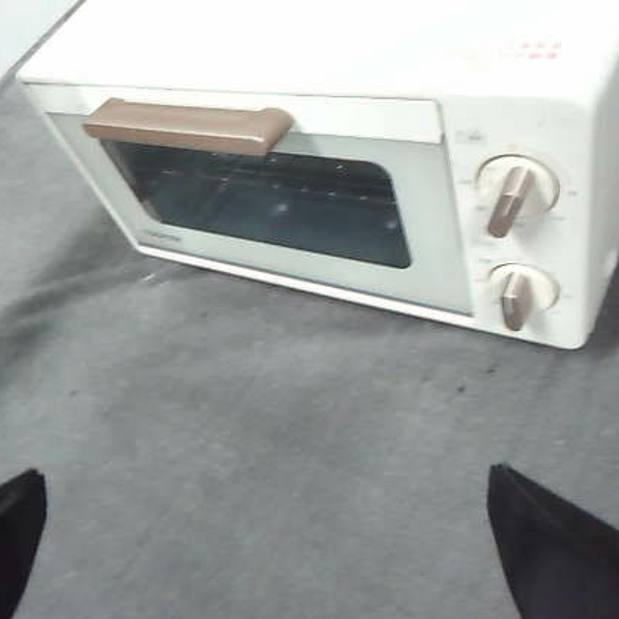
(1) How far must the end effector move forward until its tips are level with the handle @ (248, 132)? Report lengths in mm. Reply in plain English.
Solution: The remaining forward travel before the fingers are even with the handle @ (248, 132) is 246 mm.
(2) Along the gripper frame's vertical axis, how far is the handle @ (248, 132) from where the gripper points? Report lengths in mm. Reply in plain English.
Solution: The gripper's vertical error to the handle @ (248, 132), expressed in its own frame, is 43 mm up.
